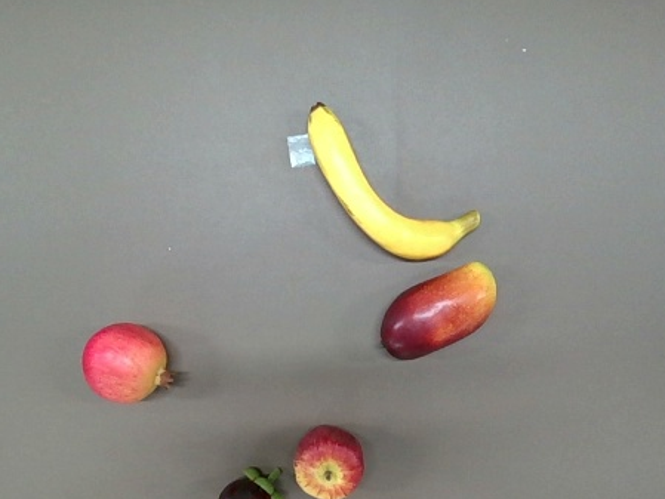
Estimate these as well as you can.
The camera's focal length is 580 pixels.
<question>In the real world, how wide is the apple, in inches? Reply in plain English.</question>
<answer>I'd estimate 2.7 inches.</answer>
